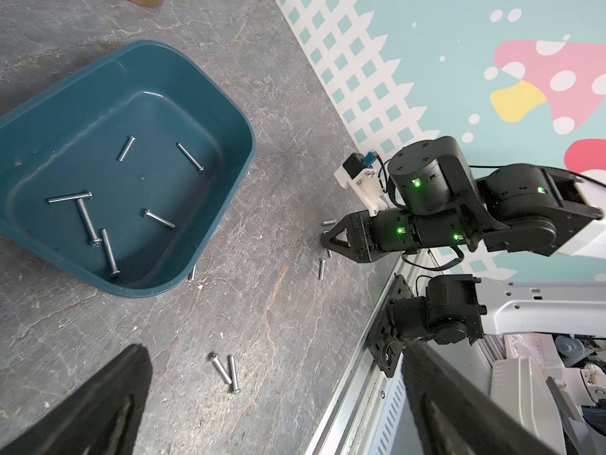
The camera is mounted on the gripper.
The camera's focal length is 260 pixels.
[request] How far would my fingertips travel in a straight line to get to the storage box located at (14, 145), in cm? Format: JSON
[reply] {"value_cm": 24}
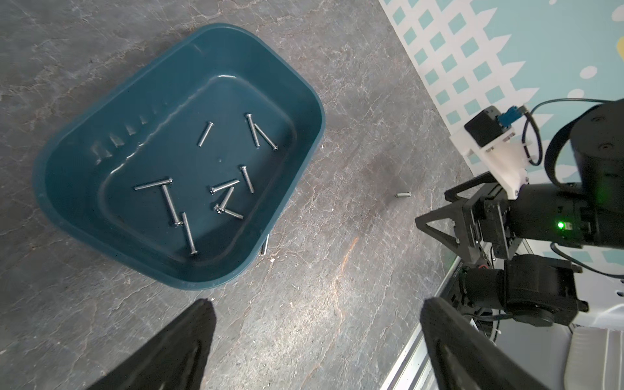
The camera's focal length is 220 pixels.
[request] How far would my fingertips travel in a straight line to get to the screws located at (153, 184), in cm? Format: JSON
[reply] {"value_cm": 21}
